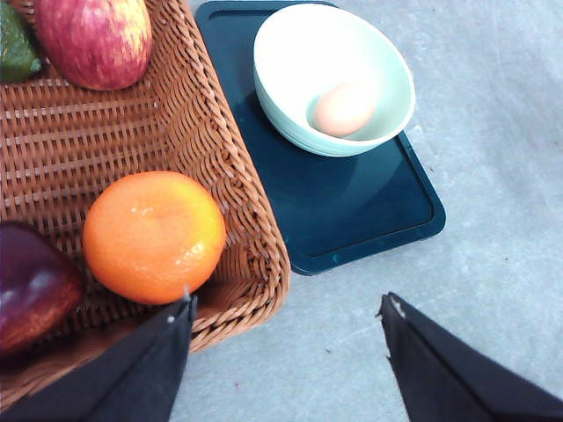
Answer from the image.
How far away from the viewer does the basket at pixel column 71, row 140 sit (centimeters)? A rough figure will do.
28 cm

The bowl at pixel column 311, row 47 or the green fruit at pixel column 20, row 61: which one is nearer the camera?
The green fruit

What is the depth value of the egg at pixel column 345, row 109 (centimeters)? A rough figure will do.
34 cm

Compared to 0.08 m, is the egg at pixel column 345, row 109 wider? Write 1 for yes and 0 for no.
0

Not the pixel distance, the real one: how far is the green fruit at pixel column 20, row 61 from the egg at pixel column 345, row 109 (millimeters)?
235 mm

